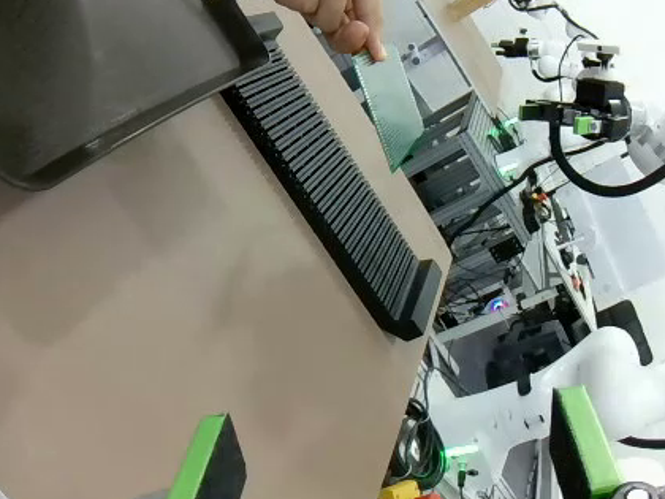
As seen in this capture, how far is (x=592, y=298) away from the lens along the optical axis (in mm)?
2627

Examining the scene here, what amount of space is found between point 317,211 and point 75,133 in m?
0.36

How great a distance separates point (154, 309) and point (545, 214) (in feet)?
8.08

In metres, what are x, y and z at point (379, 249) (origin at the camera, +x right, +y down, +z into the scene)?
(0.066, 0.000, 0.816)

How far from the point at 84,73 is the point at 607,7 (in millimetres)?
3907

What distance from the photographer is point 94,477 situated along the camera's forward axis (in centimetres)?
35.6

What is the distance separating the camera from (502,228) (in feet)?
8.65

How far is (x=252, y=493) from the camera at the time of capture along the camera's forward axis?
1.535ft

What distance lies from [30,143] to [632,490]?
1.385 ft

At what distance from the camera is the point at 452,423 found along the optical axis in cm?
98.8

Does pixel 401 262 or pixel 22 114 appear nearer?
pixel 22 114

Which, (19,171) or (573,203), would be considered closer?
(19,171)

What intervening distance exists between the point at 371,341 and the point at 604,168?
7.325 ft

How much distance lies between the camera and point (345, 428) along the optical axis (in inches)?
24.15

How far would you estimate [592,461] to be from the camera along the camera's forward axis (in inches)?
3.96

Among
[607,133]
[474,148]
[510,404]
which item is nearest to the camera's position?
[607,133]

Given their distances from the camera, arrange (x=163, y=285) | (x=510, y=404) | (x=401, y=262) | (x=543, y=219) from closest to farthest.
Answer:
(x=163, y=285)
(x=401, y=262)
(x=510, y=404)
(x=543, y=219)

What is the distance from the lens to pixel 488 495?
1.07 meters

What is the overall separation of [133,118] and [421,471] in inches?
28.48

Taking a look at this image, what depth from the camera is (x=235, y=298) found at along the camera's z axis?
1.839 ft

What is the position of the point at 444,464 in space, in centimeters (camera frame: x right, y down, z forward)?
(19.3, 37.4, 93.9)

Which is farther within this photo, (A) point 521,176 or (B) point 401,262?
(A) point 521,176

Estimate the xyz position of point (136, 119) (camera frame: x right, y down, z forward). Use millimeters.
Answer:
(-174, -116, 484)
